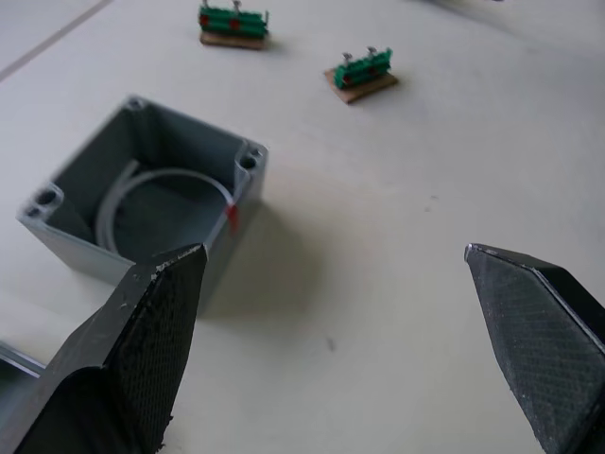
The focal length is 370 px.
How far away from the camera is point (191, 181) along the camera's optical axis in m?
0.200

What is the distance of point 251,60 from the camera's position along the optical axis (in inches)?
10.46

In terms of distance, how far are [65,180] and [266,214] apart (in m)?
0.095

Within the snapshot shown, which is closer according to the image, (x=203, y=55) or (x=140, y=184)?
(x=140, y=184)

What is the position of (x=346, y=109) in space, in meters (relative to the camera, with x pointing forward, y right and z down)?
(0.258, 0.030, -0.081)

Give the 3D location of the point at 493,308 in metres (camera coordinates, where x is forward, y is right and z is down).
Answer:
(0.090, 0.047, 0.020)

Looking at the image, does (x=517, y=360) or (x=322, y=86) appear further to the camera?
(x=322, y=86)

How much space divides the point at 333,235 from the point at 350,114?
3.81 inches

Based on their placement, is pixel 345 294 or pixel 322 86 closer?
pixel 345 294

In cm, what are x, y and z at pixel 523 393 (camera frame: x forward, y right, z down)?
(7.6, 4.6, 3.5)

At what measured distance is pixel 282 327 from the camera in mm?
175

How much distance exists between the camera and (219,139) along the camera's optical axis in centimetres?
17.4

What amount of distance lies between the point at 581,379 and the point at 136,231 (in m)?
0.179

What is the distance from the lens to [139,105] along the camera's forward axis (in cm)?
17.4

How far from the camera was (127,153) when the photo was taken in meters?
0.185

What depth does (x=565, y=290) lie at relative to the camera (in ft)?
0.223

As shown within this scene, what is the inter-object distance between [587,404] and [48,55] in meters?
0.309

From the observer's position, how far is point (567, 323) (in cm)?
6.3

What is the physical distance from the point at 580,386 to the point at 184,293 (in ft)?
0.251

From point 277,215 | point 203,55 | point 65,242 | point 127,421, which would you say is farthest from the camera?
point 203,55

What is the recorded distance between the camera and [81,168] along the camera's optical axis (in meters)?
0.161

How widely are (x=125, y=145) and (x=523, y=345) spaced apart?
0.594ft

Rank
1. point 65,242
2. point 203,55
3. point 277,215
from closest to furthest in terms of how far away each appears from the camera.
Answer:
point 65,242 → point 277,215 → point 203,55
